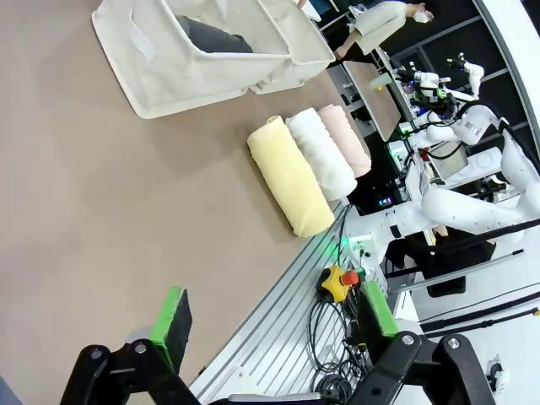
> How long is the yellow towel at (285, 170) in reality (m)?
0.207
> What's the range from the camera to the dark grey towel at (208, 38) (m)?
0.435
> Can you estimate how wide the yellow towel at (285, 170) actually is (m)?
0.080
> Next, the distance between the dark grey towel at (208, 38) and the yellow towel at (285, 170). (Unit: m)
0.258
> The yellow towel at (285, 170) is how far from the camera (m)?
0.518
